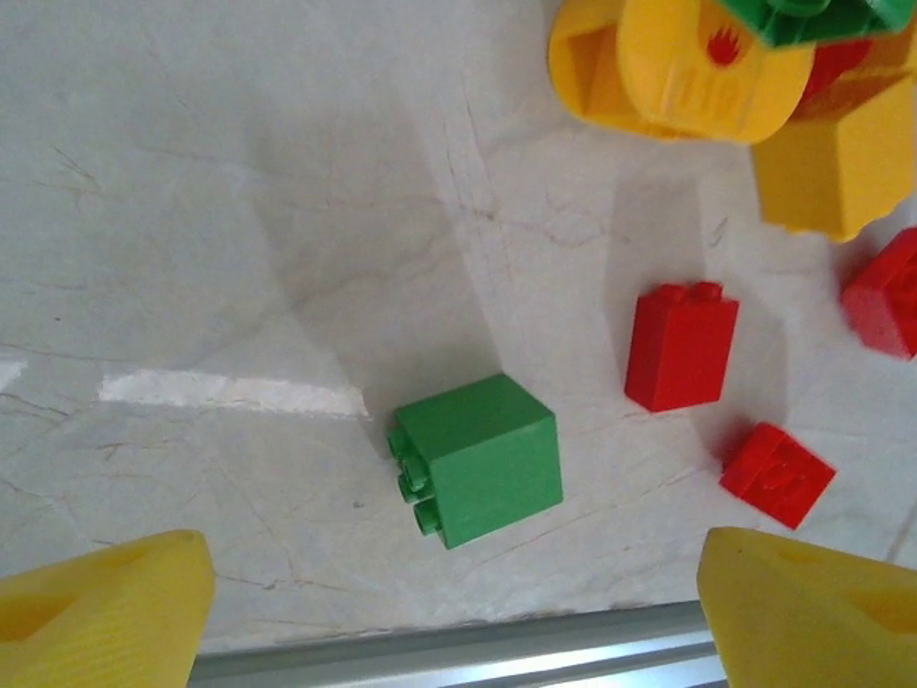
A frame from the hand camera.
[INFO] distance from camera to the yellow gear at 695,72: 0.136 metres.
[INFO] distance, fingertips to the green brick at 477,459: 0.059 metres.
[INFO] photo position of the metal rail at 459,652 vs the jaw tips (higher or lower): Lower.
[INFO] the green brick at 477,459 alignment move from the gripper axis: 0.007 metres right and 0.021 metres down.
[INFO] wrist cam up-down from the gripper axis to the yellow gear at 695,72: 0.073 metres up.
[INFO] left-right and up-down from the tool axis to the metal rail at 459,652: 0.003 metres right and 0.131 metres down.
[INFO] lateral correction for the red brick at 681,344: Right.
